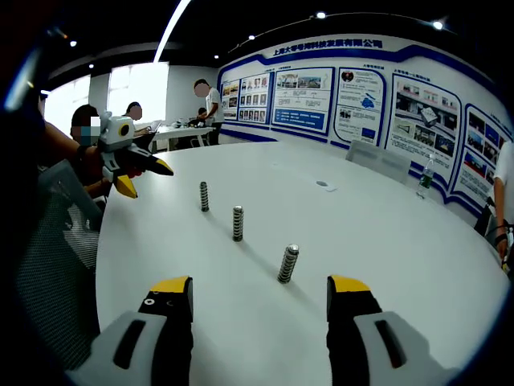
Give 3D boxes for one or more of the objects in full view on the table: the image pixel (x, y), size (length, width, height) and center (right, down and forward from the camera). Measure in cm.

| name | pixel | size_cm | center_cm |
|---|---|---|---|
| metal spring | [291, 255] | [1.5, 0.7, 5.8] | [3.4, 8.5, 17.8] |

